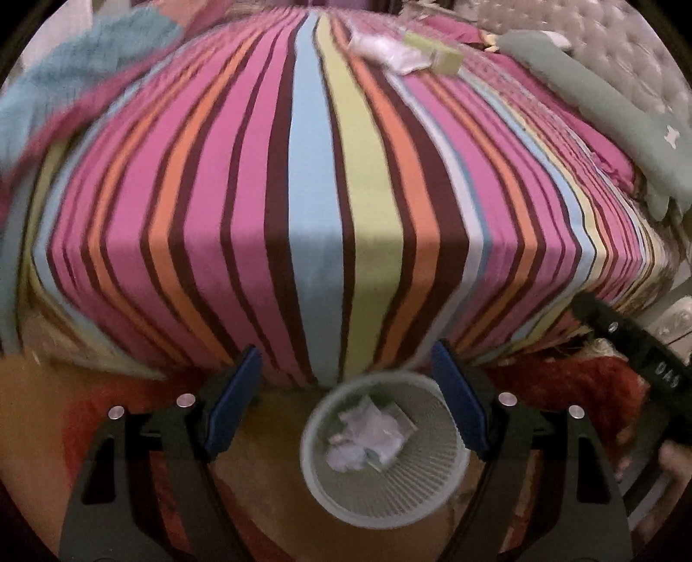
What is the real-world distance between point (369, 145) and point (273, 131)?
76 mm

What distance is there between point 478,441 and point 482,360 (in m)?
0.406

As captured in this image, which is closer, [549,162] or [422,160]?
[422,160]

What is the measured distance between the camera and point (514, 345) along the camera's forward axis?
0.347m

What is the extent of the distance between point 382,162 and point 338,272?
8.6cm

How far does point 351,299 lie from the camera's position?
0.186m

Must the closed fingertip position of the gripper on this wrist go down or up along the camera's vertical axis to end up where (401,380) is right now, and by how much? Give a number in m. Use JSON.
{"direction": "down", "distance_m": 0.114}

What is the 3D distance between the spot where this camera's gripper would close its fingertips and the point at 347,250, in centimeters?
6.1

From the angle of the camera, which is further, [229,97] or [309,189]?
[229,97]

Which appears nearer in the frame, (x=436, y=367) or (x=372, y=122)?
(x=436, y=367)

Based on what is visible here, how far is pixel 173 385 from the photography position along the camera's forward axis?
31.0cm

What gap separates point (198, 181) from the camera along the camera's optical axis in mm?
154

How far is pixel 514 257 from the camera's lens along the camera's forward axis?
0.179 metres

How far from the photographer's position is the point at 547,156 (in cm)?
24.5

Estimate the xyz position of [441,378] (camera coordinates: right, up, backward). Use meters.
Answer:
(0.040, -0.040, -0.100)

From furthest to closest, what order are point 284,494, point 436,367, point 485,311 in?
1. point 284,494
2. point 485,311
3. point 436,367

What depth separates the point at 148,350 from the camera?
0.756ft

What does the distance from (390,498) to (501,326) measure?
1.095 feet

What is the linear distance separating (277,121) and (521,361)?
1.802 feet

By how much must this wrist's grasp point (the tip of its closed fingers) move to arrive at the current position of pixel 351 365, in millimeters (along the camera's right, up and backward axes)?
(8, -63, -168)

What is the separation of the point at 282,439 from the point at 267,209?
53.5 cm

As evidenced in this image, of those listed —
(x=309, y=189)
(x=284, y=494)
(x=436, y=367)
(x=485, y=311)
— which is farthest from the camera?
(x=284, y=494)

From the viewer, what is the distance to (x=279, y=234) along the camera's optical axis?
151 mm

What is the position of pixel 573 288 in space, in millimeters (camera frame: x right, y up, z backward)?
(260, -8, -220)

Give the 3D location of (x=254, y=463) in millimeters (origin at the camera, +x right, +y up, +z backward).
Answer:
(-203, -406, -469)

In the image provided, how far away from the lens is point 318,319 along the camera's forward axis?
0.665ft

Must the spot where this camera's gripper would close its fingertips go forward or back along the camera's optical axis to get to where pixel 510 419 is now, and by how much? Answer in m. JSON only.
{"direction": "back", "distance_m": 0.071}
